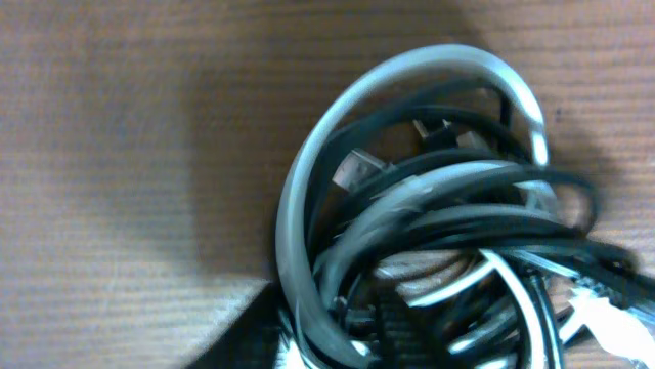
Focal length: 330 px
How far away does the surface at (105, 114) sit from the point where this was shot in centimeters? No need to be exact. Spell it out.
nine centimetres

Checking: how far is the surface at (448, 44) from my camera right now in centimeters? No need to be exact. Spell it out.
nine centimetres

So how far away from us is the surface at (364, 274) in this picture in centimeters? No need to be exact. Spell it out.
ten centimetres

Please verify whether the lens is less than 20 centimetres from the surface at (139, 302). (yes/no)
yes

